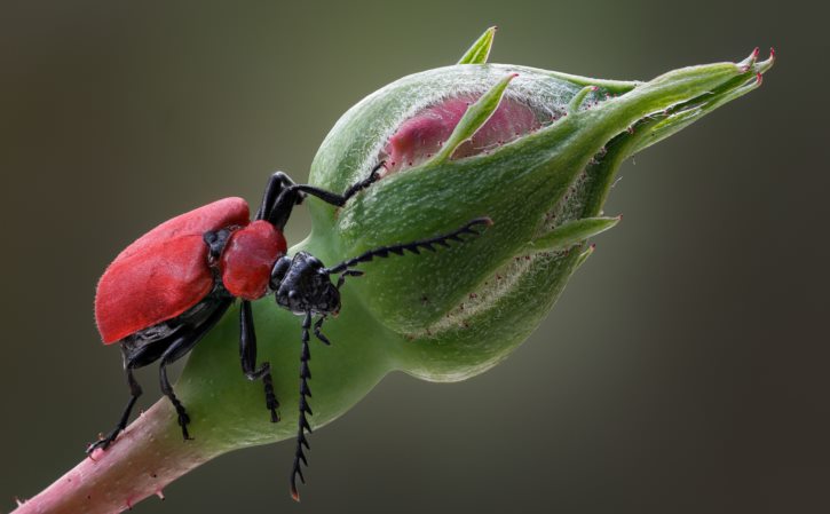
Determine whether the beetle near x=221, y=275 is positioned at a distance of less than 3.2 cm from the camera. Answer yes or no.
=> No.
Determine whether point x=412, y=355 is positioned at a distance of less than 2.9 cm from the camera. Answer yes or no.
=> No.
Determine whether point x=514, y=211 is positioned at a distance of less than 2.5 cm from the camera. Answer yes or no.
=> No.
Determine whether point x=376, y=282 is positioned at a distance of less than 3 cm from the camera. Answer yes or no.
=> No.
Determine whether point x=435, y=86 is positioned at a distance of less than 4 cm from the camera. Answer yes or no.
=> No.
